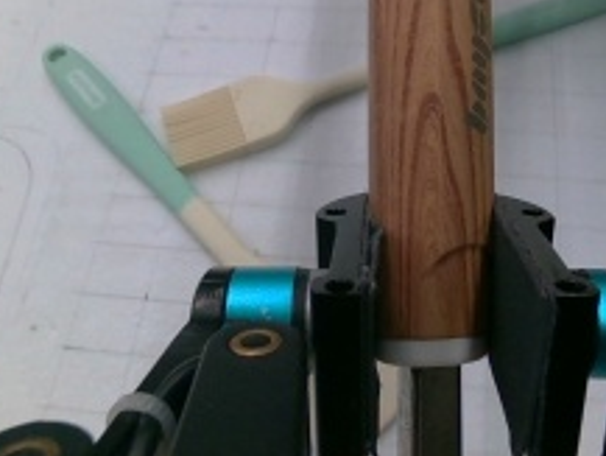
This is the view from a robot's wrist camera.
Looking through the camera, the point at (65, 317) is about 22 centimetres away.
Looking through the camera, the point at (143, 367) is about 21 centimetres away.
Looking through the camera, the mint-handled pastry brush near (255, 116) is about 24 centimetres away.
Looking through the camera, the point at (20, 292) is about 23 centimetres away.
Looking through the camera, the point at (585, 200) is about 21 centimetres away.
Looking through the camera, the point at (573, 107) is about 23 centimetres away.
